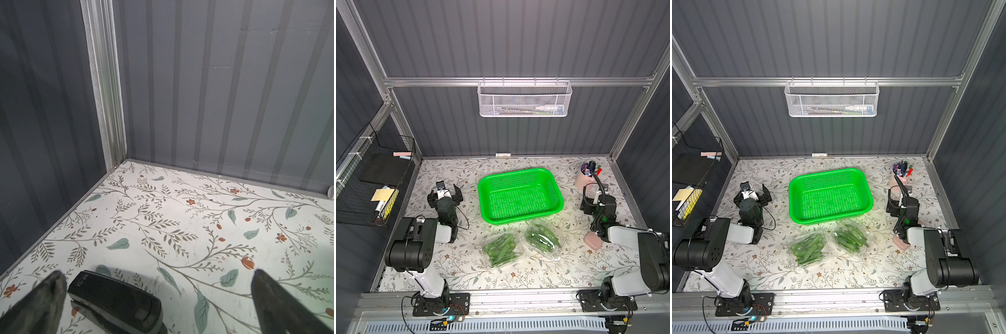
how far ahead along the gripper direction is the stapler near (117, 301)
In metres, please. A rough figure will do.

Approximately 0.04 m.

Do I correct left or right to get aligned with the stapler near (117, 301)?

I'd say left.

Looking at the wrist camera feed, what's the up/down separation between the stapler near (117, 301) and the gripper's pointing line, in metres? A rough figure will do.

It's 0.09 m down.

